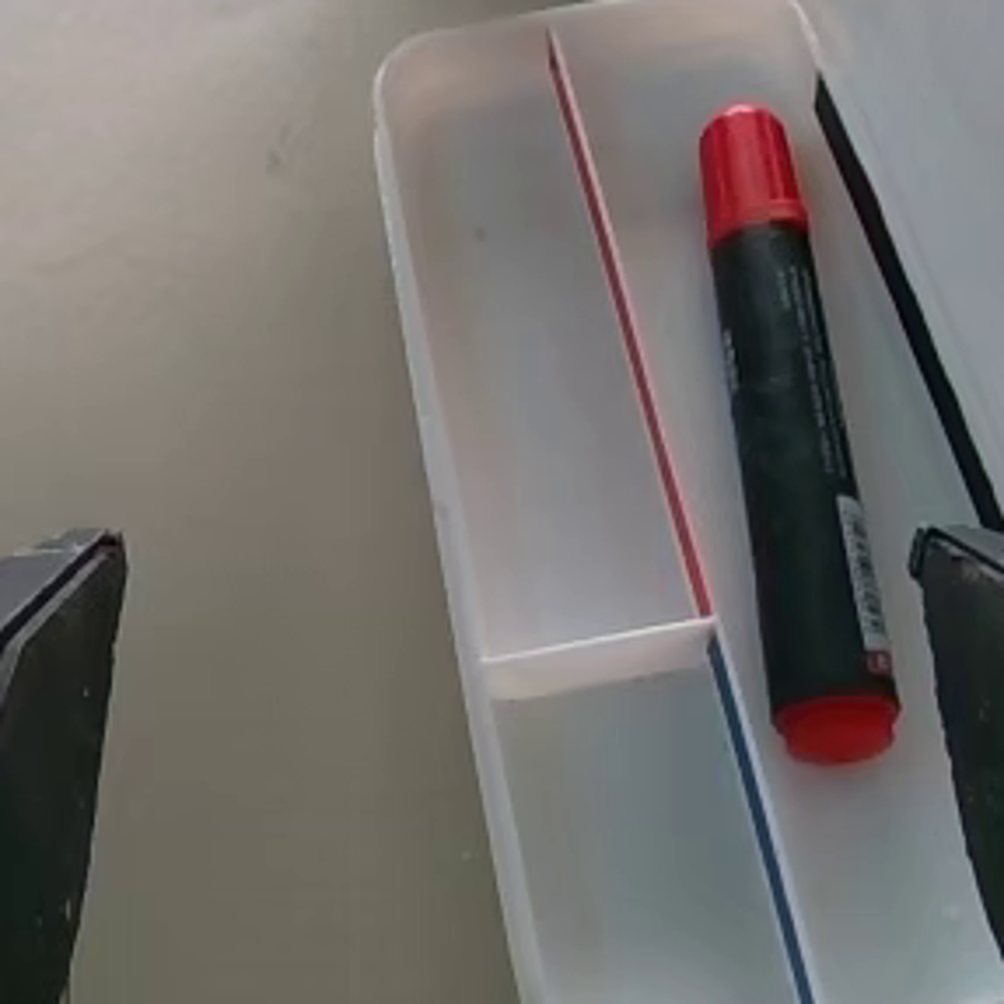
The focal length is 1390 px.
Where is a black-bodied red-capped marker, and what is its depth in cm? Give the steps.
Location: (827, 648)
Edge pixels: (738, 441), (846, 427)
Apparent size = sqrt((846 - 738)^2 + (441 - 427)^2) = 109 px
Physical size: about 1.7 cm
Distance = focal length * physical size / apparent size = 1390 * 1.7 / 109 = 21.7 cm
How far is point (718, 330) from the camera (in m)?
0.248
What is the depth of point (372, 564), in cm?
24.1
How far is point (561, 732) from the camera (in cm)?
21.7
